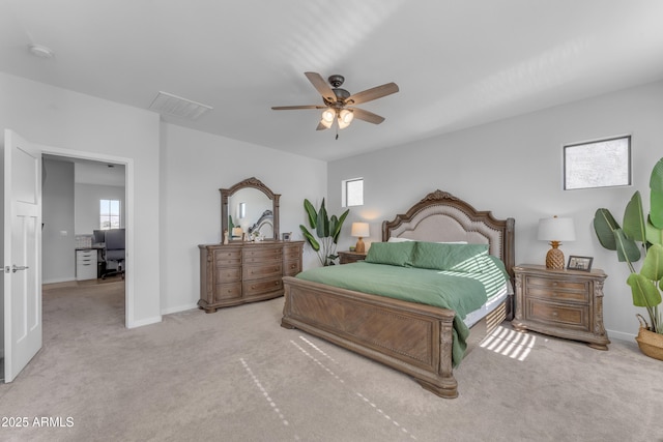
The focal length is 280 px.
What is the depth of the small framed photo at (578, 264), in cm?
320.5
